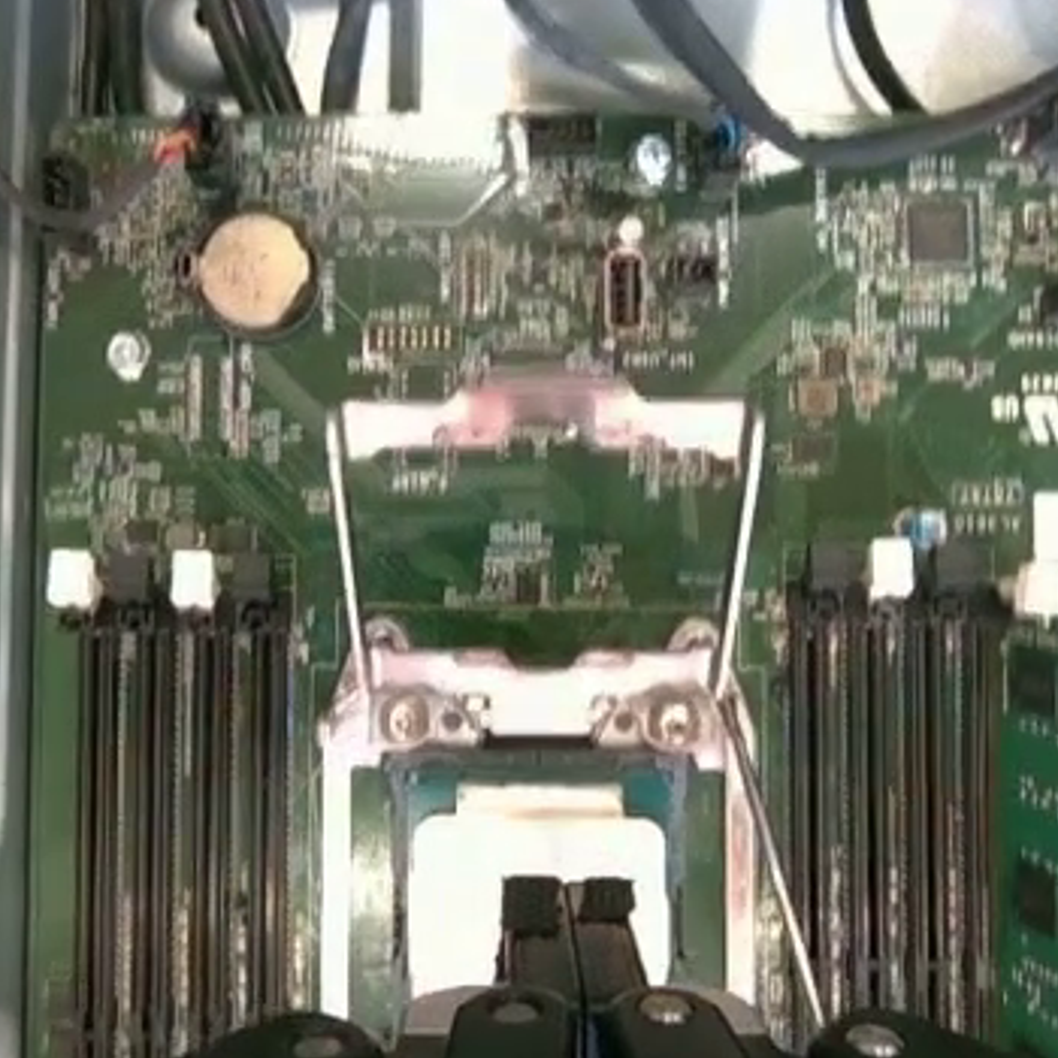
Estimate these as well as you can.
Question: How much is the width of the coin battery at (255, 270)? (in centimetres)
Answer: 2.3 centimetres

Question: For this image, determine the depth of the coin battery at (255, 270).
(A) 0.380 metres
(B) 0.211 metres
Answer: B

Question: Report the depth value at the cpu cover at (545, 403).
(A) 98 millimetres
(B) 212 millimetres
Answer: B

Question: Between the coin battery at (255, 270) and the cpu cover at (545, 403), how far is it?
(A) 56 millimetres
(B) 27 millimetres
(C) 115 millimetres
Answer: A

